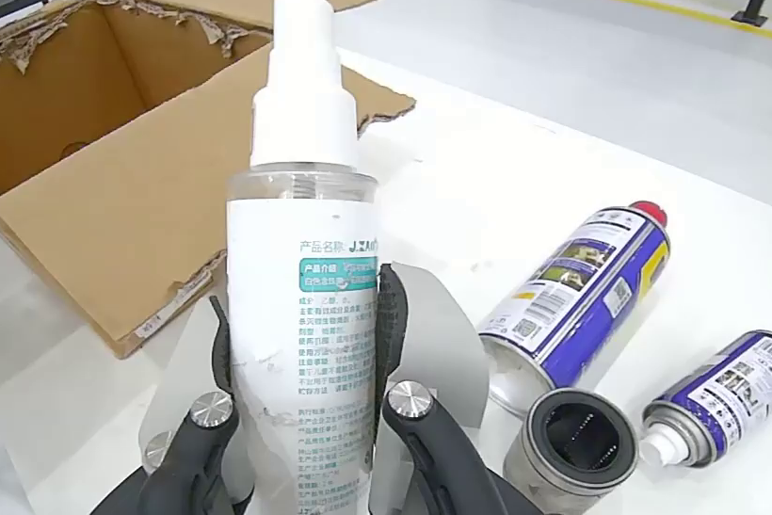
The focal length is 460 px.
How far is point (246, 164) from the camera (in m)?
0.26
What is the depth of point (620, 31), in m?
2.03
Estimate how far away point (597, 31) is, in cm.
205.5
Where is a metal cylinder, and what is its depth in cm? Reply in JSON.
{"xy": [583, 451], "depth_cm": 24.1}
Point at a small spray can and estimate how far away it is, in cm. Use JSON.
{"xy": [729, 394], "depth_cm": 24.6}
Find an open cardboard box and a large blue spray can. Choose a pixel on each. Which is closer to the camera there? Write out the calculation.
Open cardboard box: at (55, 119), depth ≈ 50.3 cm
Large blue spray can: at (583, 293), depth ≈ 27.7 cm
Compare the depths: 27.7 < 50.3
Answer: large blue spray can
